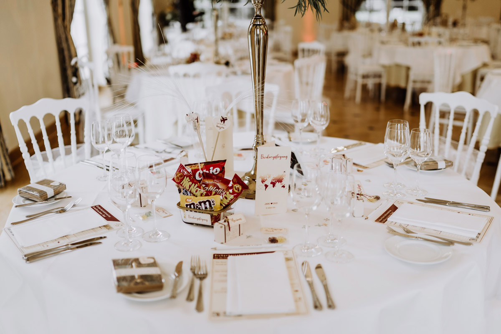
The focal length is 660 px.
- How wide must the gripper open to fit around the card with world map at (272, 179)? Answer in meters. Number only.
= 0.08
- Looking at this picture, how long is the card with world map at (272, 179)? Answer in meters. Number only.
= 0.17
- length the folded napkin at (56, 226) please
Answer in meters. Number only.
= 0.22
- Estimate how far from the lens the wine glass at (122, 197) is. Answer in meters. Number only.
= 1.49
